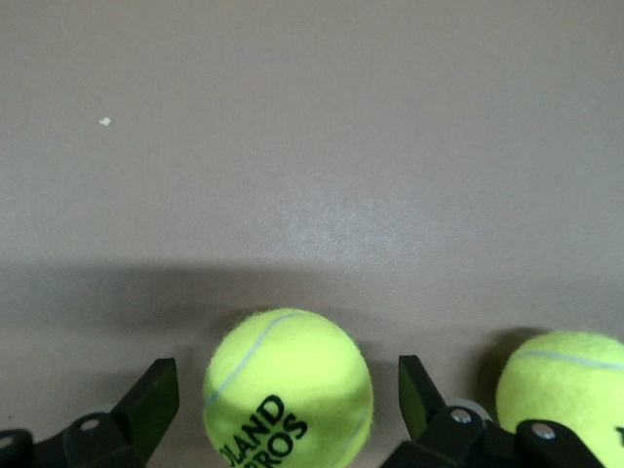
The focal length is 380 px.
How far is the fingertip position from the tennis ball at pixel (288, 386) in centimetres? 3.9 cm.
